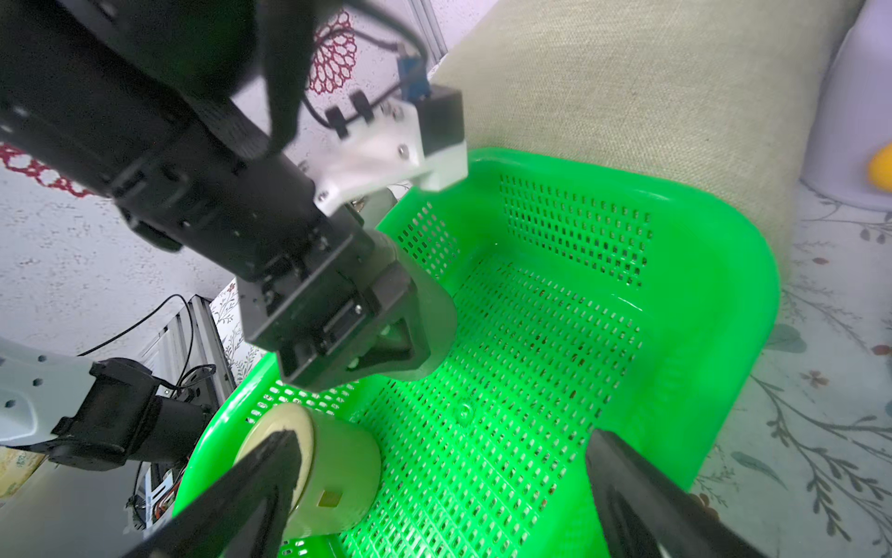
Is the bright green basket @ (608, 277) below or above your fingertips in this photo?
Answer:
above
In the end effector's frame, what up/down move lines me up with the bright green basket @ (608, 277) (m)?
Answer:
down: 0.035 m
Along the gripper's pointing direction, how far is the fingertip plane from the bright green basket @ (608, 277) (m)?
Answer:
roughly 0.177 m
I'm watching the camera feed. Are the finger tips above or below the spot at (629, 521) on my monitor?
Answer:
above
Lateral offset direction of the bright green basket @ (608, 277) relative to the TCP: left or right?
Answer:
right
